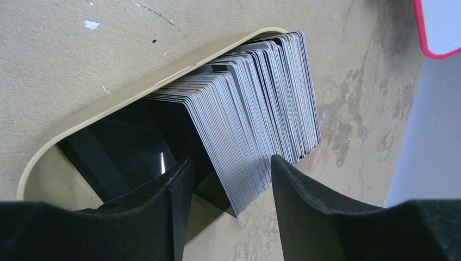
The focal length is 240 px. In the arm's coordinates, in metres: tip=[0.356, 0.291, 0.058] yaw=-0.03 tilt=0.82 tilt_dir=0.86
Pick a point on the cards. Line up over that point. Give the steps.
Cards: pixel (255, 109)
Going straight down, the gripper lands at: (232, 158)
Offset right in the image ~ 0.010 m
Offset up in the image ~ 0.032 m
Image right, in the arm's axes = (cos(yaw), sin(yaw)) = (cos(-0.03), sin(-0.03)) = (1.000, -0.030)
Image up, in the arm's axes = (-sin(yaw), cos(yaw)) = (0.030, 1.000)
Move = offset right * image right + offset up * image up = 0.010 * (1.000, -0.030) + 0.032 * (0.030, 1.000) = (0.011, 0.032) m
Target = tip + move = (0.356, 0.291) + (0.011, 0.032) = (0.367, 0.323) m
Length of the move = sqrt(0.011**2 + 0.032**2) = 0.034 m
Lined up before the move (within 0.02 m)? 0.034 >= 0.02, so no
